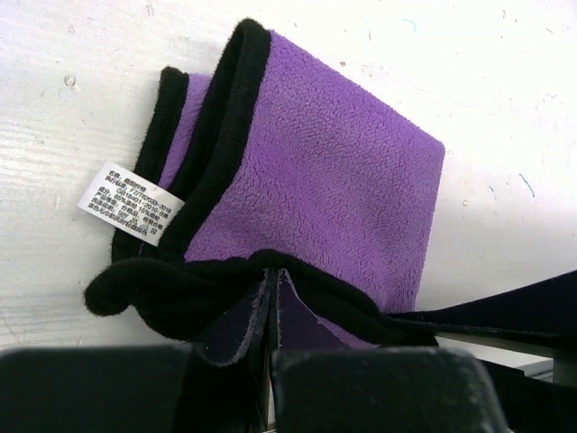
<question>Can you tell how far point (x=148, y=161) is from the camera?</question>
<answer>I'd estimate 13.7 centimetres.</answer>
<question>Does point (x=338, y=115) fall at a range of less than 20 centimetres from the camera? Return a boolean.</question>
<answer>True</answer>
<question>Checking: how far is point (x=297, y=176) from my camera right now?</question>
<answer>I'd estimate 15.4 centimetres.</answer>
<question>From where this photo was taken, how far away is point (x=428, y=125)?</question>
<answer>About 22.3 centimetres.</answer>
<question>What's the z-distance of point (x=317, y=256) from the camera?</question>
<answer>16.1 centimetres, roughly.</answer>
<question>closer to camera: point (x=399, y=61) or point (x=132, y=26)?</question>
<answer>Closer: point (x=132, y=26)</answer>
